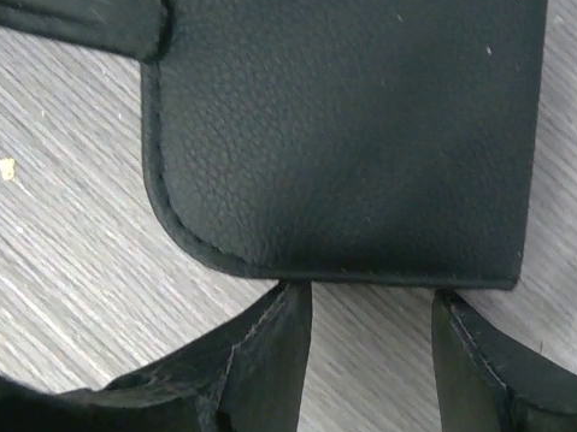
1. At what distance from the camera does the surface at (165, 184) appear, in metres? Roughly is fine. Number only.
0.13
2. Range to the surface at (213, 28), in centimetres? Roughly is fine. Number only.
12
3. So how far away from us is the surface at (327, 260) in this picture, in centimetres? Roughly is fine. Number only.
13
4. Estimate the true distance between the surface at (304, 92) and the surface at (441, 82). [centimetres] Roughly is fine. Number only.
3
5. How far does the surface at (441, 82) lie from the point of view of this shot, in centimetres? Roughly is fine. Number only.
12
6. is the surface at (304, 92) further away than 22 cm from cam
No.
